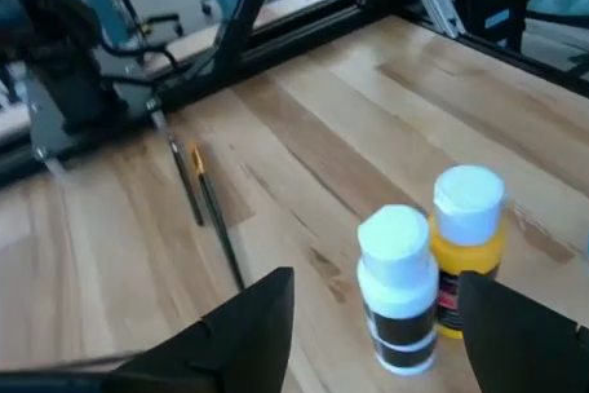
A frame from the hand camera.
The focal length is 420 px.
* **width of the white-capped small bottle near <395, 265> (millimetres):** 30
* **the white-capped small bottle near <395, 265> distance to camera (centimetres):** 15.4
